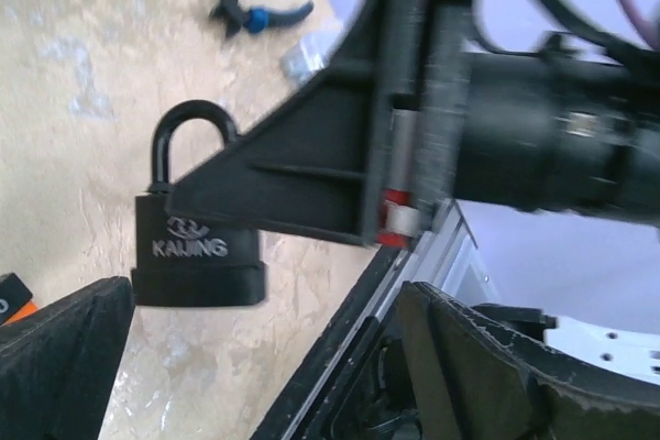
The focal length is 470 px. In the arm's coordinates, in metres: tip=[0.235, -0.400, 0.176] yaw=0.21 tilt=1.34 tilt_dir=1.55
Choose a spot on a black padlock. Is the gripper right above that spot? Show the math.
Black padlock: pixel (198, 260)
Where the gripper would land: (63, 343)
Offset right in the picture ≈ 0.006 m
Offset up in the picture ≈ 0.022 m
Picture right, in the arm's axes = (cos(yaw), sin(yaw)) = (cos(0.21), sin(0.21)) = (0.978, 0.208)
Picture up, in the arm's axes = (-sin(yaw), cos(yaw)) = (-0.208, 0.978)
Move = offset right × picture right + offset up × picture up = 0.006 × (0.978, 0.208) + 0.022 × (-0.208, 0.978) = (0.001, 0.023) m
Goal = tip + move = (0.235, -0.400) + (0.001, 0.023) = (0.236, -0.377) m
Distance to move = √(0.001² + 0.023²) = 0.023 m
Lined up (within 0.02 m)? 0.023 ≥ 0.02, so no
